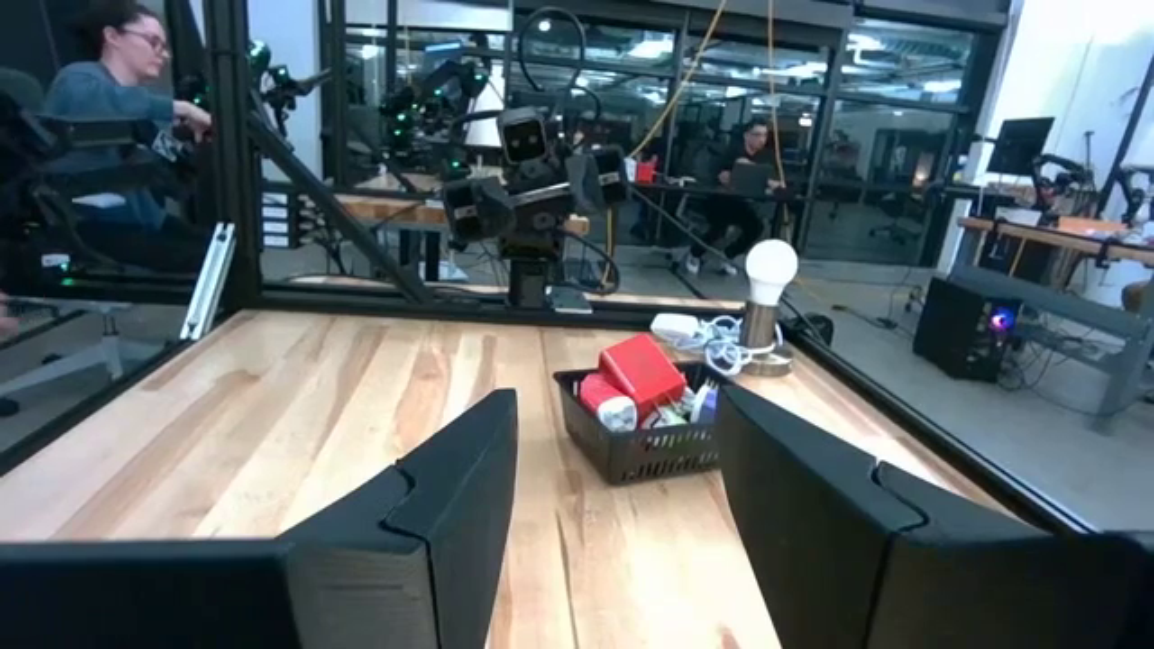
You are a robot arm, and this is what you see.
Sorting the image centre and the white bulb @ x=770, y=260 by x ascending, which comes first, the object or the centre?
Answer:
The centre.
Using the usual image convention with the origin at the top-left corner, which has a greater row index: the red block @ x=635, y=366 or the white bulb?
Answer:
The red block.
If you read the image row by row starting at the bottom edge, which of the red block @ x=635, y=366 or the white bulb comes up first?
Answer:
The red block.
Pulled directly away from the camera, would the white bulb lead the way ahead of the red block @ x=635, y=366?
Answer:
Yes.
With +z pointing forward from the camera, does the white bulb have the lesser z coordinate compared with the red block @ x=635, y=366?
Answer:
No.
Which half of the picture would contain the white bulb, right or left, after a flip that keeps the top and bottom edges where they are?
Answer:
Left.
